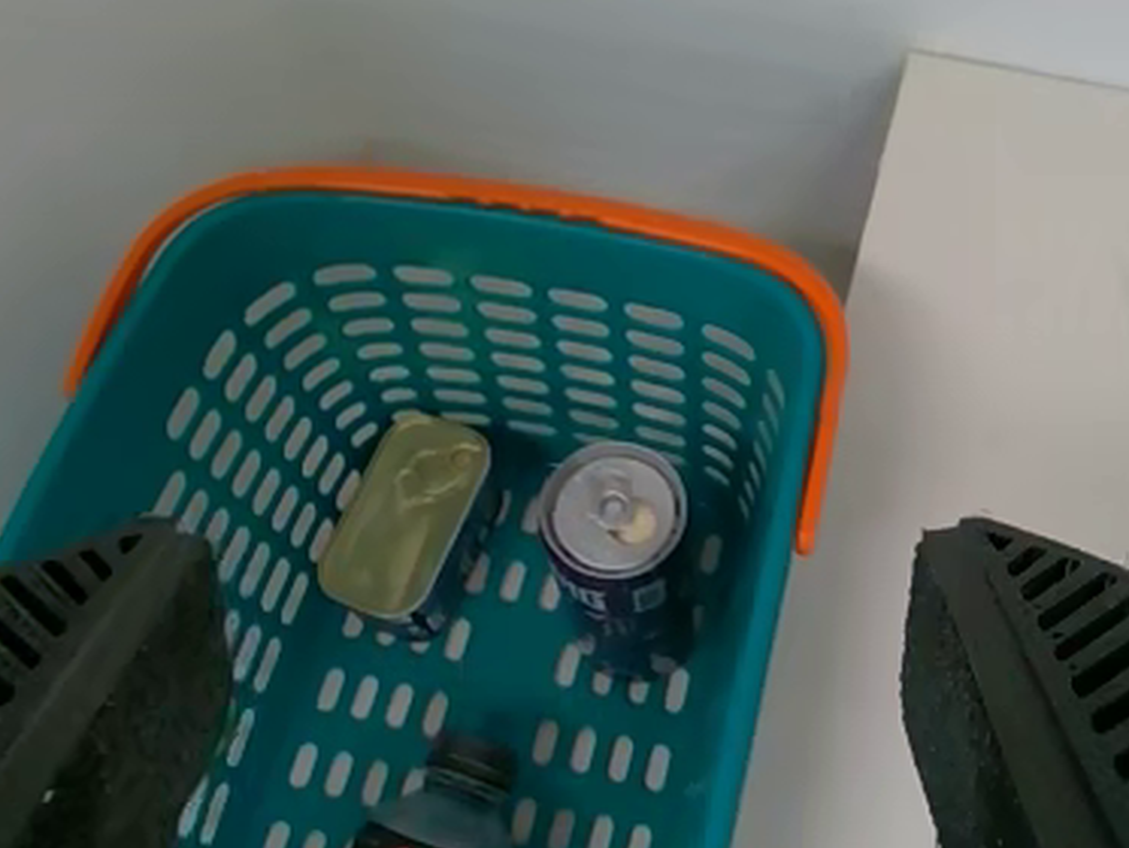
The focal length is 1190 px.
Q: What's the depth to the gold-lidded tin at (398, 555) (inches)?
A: 21.7 inches
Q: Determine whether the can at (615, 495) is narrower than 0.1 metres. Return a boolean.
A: true
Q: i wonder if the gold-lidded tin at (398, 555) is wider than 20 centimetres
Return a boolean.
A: false
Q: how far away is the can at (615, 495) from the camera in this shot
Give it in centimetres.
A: 44.5 centimetres
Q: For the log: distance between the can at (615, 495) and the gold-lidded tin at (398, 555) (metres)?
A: 0.152 metres
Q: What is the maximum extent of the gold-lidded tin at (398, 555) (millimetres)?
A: 105 millimetres
